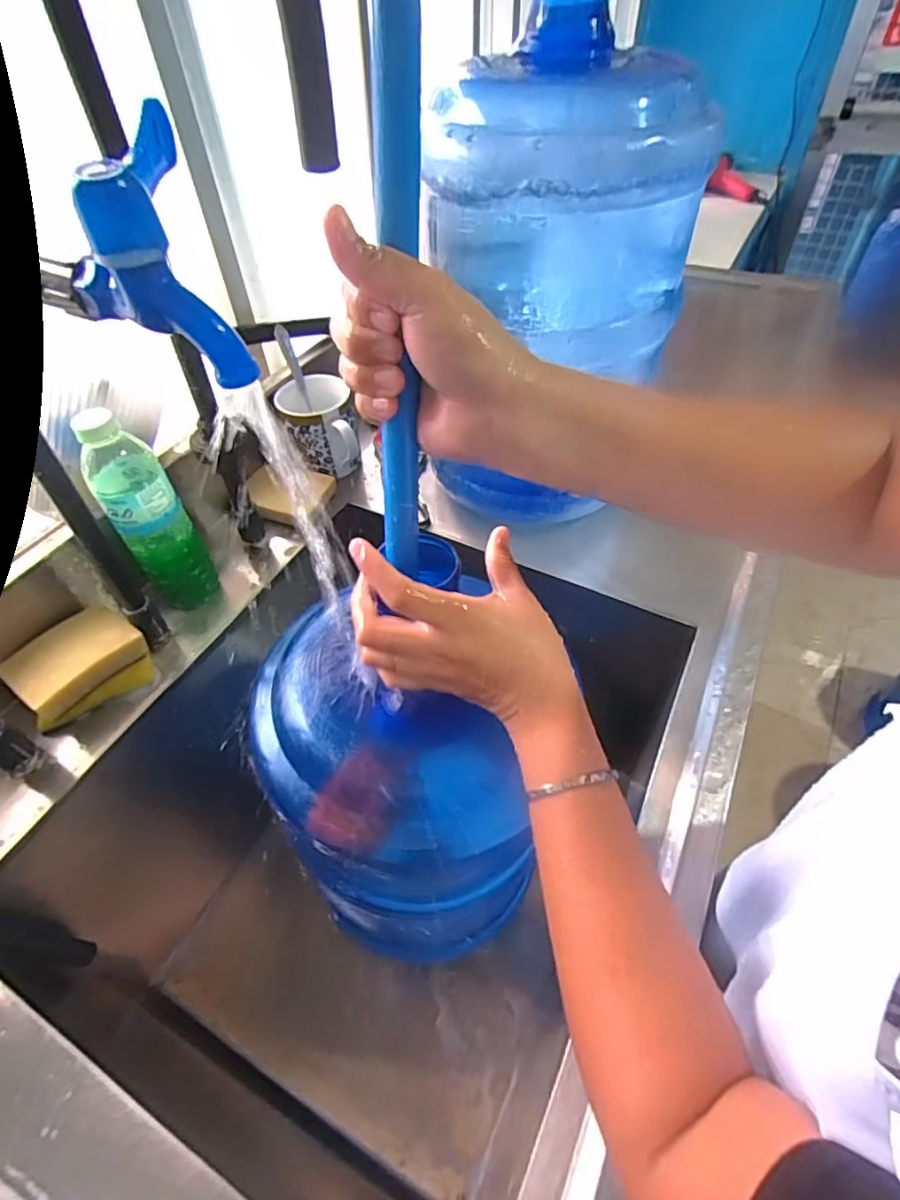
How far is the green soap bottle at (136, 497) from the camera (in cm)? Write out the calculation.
Endpoints: (82, 410), (205, 603)
Physical size: about 21.4 cm
Size in pixels = sqrt((205 - 82)^2 + (603 - 410)^2) = 229 px
Focal length: about 570 px
Depth = focal length * physical size / size in pixels = 570 * 21.4 / 229 = 53.3 cm
